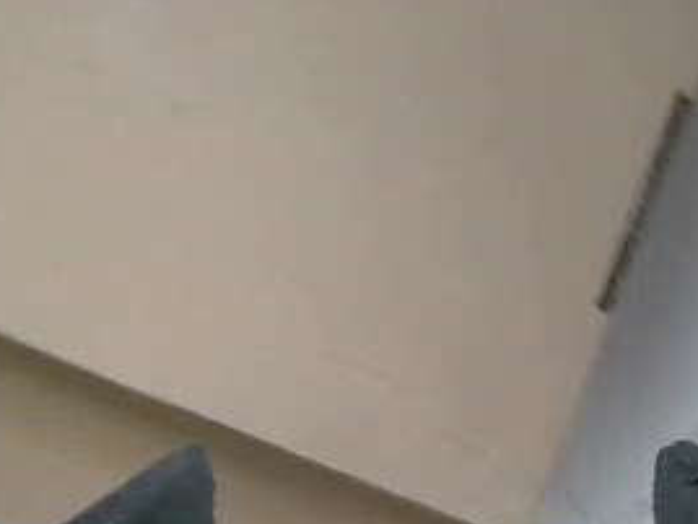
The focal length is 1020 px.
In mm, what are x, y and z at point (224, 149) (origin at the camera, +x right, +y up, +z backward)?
(-31, 28, -265)

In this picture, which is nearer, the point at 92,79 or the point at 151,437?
the point at 92,79

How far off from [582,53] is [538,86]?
0.57 inches

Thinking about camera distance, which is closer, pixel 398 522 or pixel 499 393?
pixel 499 393

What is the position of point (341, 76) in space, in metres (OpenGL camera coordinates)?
(-0.001, 0.047, -0.266)

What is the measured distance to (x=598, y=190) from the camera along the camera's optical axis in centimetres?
25.4

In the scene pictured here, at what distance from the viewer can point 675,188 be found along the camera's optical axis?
1.035ft

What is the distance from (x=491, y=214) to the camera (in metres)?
0.255

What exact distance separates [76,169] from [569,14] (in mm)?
131

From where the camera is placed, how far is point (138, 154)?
26.6cm

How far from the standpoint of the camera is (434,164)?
0.850 feet

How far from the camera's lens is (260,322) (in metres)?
0.255

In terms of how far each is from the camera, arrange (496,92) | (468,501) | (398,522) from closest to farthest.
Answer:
1. (468,501)
2. (496,92)
3. (398,522)

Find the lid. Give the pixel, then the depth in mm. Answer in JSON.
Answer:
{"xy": [188, 112], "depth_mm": 267}

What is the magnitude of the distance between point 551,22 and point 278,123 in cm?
7.4

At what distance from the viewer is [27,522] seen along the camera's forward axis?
0.912ft

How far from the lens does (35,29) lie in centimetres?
27.6

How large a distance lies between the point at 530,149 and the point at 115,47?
0.359ft
